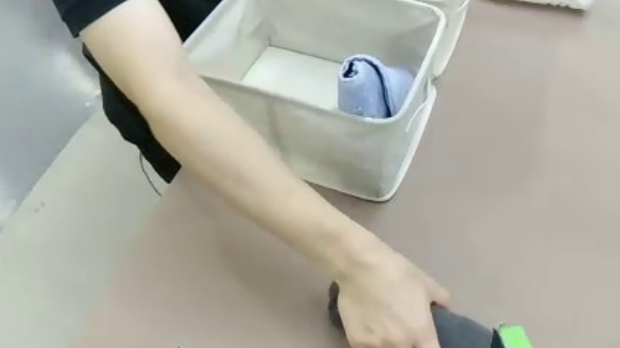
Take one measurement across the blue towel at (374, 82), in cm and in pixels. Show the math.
Physical size: about 5.7 cm
Opposite edges: (366, 116), (380, 62)
Size in the image = sqrt((380 - 366)^2 + (116 - 62)^2) = 56 px
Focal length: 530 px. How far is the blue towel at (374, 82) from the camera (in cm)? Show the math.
Depth = focal length * physical size / size in the image = 530 * 5.7 / 56 = 53.9 cm
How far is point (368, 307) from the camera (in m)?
0.477
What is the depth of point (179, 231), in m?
0.636
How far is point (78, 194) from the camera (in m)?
1.777
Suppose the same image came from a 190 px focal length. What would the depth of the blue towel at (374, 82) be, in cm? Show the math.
Depth = focal length * physical size / size in the image = 190 * 5.7 / 56 = 19.3 cm
